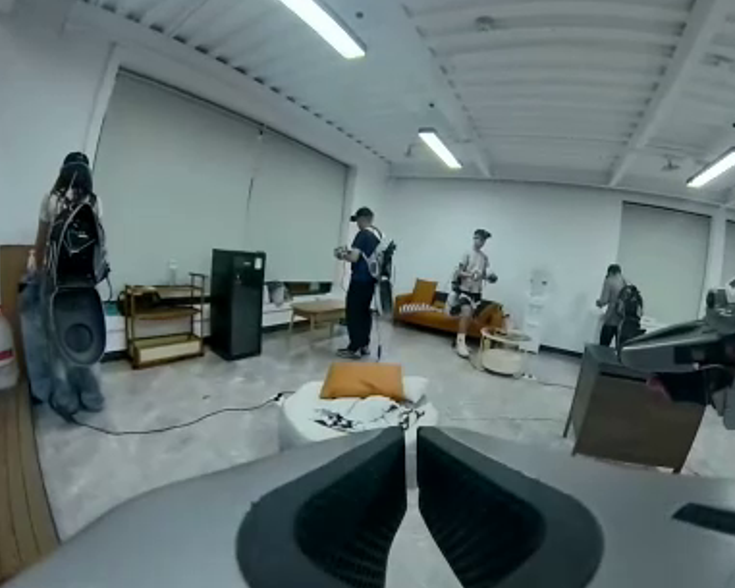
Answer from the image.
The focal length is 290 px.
Along the camera's viewing axis, pixel (330, 403) is 1.74 meters out.
Of the two, pixel (180, 149) and pixel (610, 105), the farther is pixel (180, 149).
From the viewpoint of this photo, pixel (357, 309) is 3.18 meters away.
Between pixel (537, 151) and pixel (257, 290), the more distant from the lens is pixel (537, 151).
Relative to the camera, pixel (637, 97) sits at a depth of 1.60 meters.
